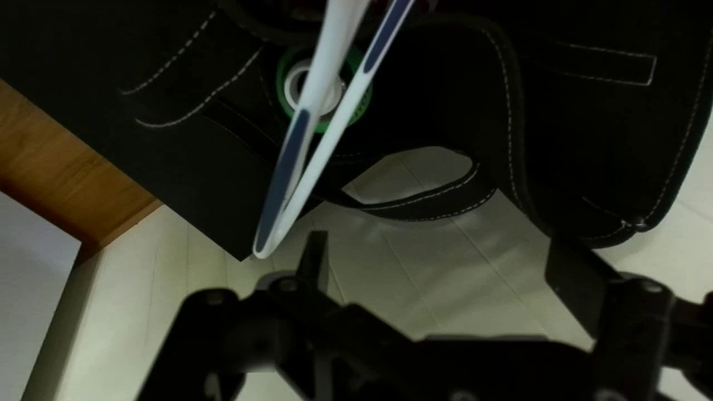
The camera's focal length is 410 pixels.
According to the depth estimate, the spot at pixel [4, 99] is 79 cm from the camera.
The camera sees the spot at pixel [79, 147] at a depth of 88 cm.
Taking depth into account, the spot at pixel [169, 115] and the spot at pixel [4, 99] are 82 cm apart.
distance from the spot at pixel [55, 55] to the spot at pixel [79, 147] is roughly 56 cm
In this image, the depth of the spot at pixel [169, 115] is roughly 23 cm.
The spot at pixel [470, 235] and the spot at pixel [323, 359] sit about 39 cm from each other.
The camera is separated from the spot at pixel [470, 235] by 47 cm.
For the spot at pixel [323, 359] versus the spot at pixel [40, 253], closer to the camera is the spot at pixel [323, 359].
